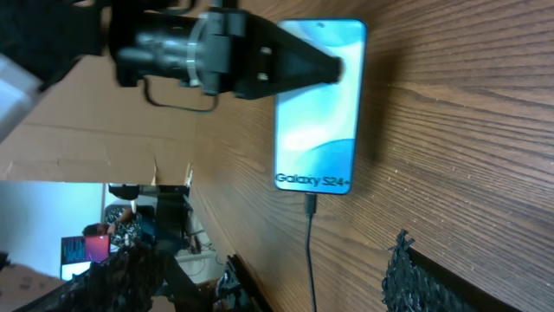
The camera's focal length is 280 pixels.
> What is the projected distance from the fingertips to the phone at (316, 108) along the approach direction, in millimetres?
172 mm
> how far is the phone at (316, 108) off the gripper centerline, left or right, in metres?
0.036 m right
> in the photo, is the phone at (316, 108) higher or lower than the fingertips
higher
